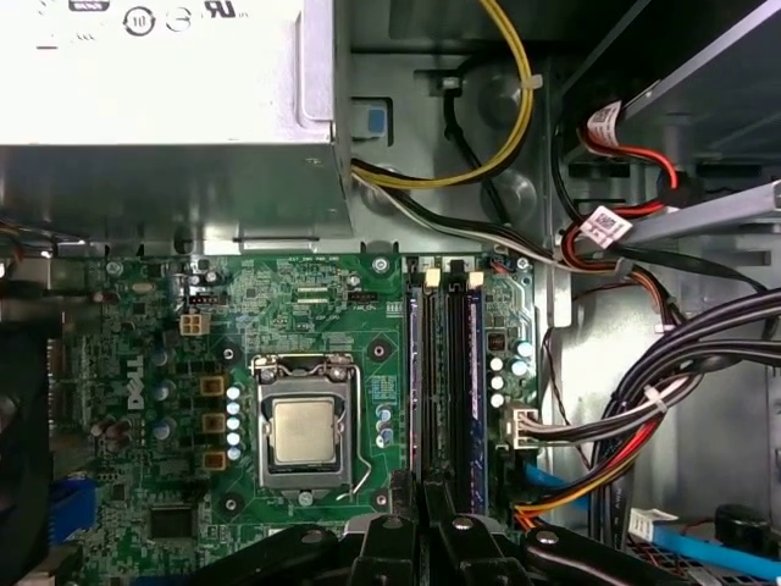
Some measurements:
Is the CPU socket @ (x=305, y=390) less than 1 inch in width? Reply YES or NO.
NO.

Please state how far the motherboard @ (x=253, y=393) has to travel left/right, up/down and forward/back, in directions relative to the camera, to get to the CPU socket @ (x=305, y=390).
Right: 1.0 inches / up: 0.1 inches / back: 0.1 inches.

